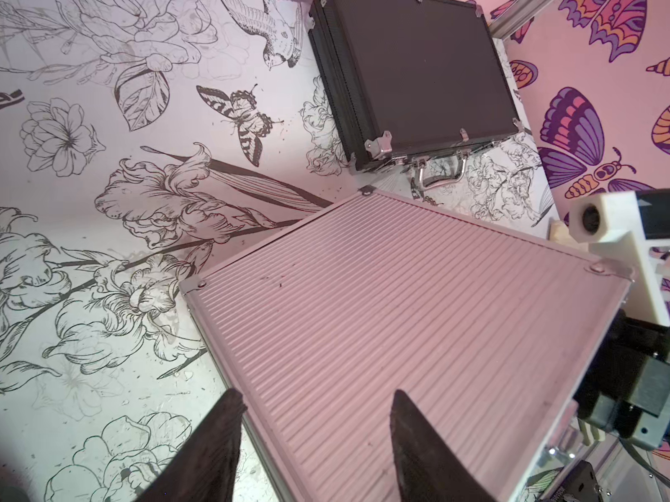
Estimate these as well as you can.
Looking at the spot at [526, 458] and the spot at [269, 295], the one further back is the spot at [269, 295].
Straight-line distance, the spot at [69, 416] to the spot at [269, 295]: 0.173 metres.
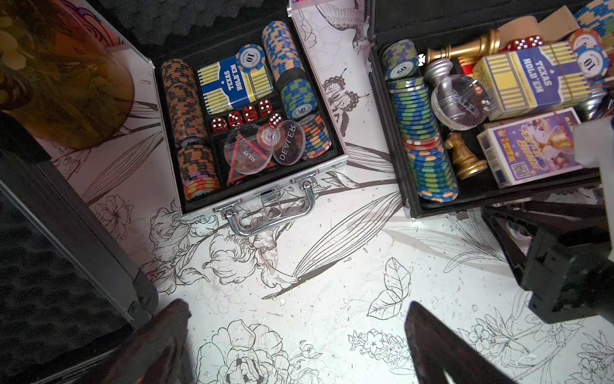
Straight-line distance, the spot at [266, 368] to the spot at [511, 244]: 0.279 metres.
